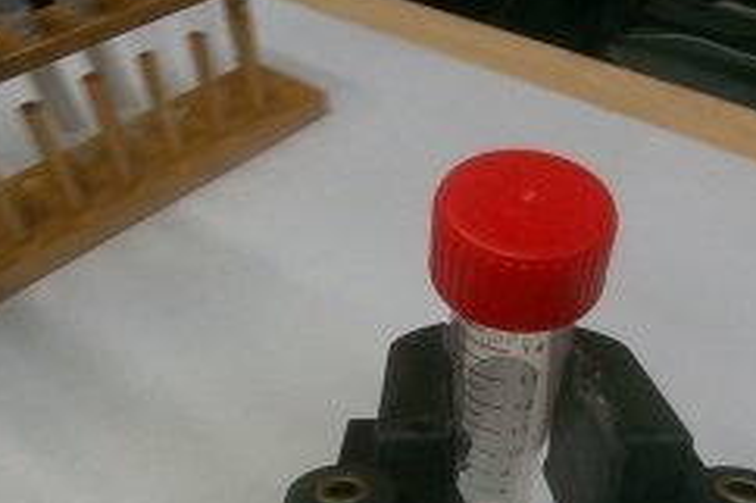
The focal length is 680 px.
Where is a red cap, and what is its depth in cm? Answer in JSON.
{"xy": [523, 204], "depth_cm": 6.2}
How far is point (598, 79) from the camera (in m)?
0.50
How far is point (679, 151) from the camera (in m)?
0.40
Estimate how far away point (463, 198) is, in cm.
6.3
